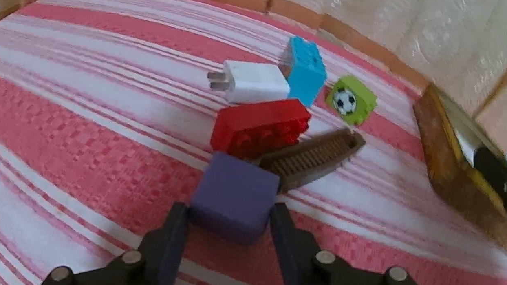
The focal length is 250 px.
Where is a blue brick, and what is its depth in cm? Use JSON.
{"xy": [305, 71], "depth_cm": 19.7}
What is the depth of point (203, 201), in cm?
11.3
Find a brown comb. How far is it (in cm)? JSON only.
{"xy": [311, 158], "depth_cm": 15.9}
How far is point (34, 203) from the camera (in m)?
0.106
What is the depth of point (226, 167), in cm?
12.7
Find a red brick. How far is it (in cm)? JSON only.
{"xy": [263, 128], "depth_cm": 14.4}
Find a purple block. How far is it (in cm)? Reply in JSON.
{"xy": [236, 197], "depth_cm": 11.7}
